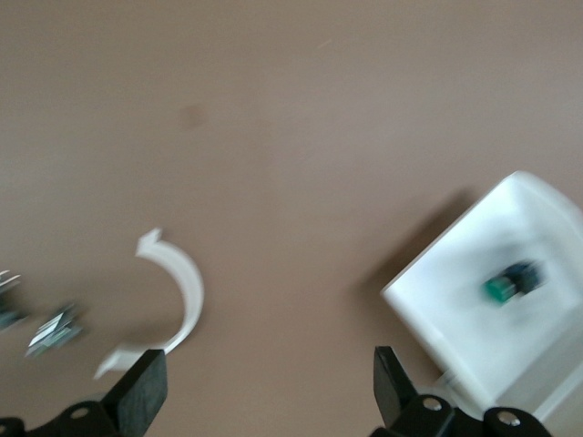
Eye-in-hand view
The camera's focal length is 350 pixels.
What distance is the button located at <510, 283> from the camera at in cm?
About 55.2 cm
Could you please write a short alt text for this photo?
A gripper's black jaws above a brown surface with a white tray, a white curved piece and small metallic objects.
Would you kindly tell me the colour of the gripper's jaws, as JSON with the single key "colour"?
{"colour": "black"}
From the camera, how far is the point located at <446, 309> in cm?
About 56.6 cm
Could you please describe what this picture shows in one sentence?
Seen from above, a brown surface holds a white curved piece, some shiny metallic objects on the left and a white tray on the right with a small green and dark object inside, while two black gripper jaws reach in from the bottom.
